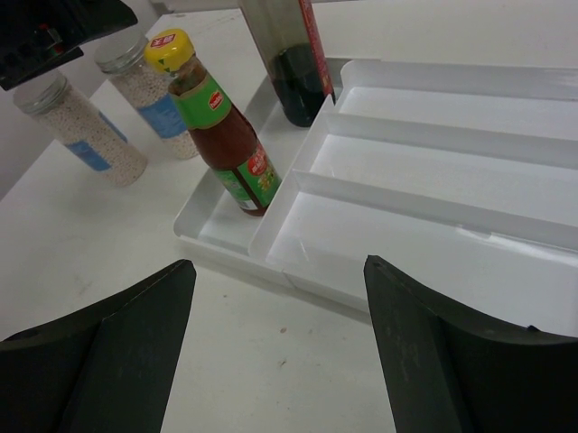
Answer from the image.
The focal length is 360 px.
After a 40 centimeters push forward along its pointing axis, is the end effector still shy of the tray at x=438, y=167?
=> no
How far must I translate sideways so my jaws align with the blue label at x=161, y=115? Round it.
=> left: 0.14 meters
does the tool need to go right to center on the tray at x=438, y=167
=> yes
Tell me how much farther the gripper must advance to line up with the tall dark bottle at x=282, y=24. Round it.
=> 0.26 meters
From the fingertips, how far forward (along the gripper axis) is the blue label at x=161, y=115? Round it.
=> 0.27 meters
